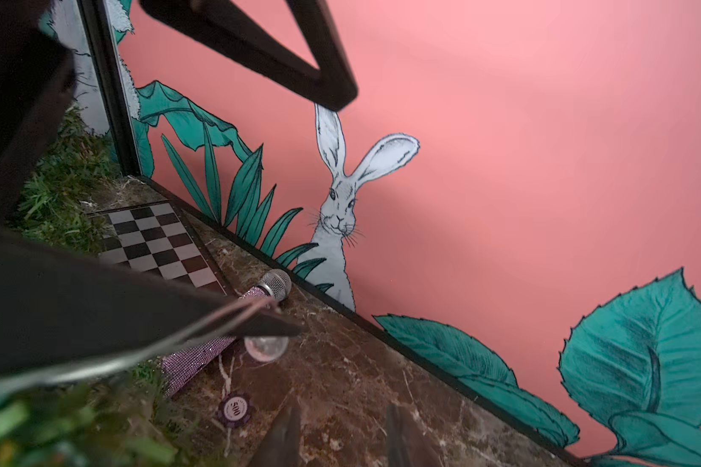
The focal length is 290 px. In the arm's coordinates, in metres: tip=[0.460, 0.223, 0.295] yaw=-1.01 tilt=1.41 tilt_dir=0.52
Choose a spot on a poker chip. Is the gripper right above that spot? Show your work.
Poker chip: at (233, 409)
Spot straight below the gripper: below the picture
Offset right in the picture ≈ -0.064 m
Offset up in the picture ≈ 0.133 m
Picture right, in the arm's axes = (cos(yaw), sin(yaw)) = (cos(-1.01), sin(-1.01)) = (0.532, -0.847)
Picture up, in the arm's axes = (-sin(yaw), cos(yaw)) = (0.847, 0.532)
Move = offset right × picture right + offset up × picture up = -0.064 × (0.532, -0.847) + 0.133 × (0.847, 0.532) = (0.079, 0.125) m
Target = tip + move = (0.460, 0.223) + (0.079, 0.125) = (0.539, 0.348) m
Length of the move = √(0.079² + 0.125²) = 0.148 m
Lined up (within 0.02 m)? 0.148 ≥ 0.02, so no
